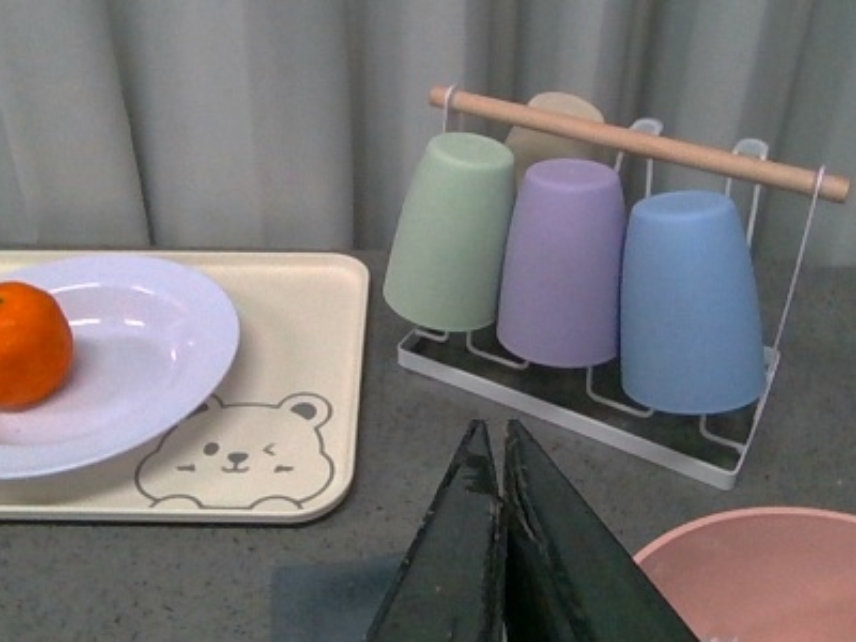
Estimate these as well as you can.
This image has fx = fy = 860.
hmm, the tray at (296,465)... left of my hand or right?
left
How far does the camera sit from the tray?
50.8 centimetres
